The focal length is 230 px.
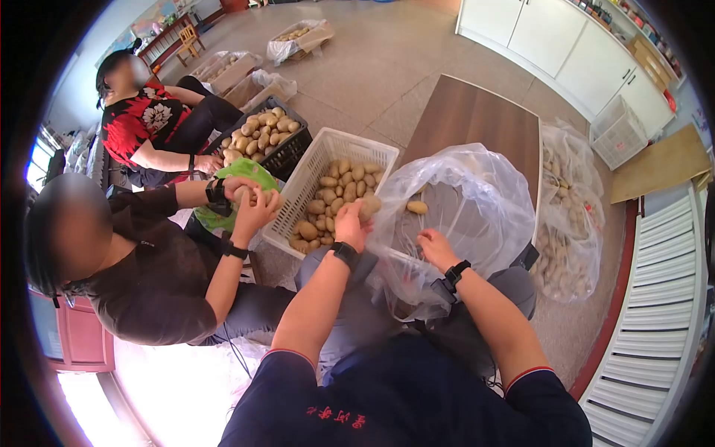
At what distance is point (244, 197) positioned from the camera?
47.7 cm

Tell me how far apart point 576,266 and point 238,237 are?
1367 mm

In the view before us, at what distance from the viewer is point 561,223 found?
0.850 metres

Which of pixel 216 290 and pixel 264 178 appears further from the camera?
pixel 264 178

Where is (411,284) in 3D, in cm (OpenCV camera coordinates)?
(10.9, 14.7, 65.3)

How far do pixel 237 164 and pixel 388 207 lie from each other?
510 millimetres

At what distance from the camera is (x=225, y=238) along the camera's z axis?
459 millimetres

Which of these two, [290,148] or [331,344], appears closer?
[331,344]

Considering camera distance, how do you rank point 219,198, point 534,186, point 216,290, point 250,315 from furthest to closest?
point 534,186 > point 219,198 > point 250,315 > point 216,290

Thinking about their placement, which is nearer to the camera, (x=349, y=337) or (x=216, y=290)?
(x=216, y=290)

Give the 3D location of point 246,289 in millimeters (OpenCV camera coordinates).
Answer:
(-317, 136, 493)

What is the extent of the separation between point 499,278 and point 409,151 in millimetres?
505

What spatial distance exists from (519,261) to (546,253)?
0.436 meters

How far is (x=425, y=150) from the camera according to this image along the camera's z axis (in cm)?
74.6

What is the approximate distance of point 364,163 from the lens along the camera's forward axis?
88.1cm

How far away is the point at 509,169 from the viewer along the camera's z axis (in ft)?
1.851

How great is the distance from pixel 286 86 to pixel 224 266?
1154 mm

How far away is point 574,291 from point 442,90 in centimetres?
120.0

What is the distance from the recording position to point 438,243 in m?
0.539

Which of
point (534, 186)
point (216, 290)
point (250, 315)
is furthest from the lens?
point (534, 186)

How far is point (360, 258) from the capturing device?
47.7 centimetres

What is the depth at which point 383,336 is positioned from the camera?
47.5 centimetres

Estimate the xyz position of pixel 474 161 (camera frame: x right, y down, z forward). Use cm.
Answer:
(32.5, -23.7, 67.0)
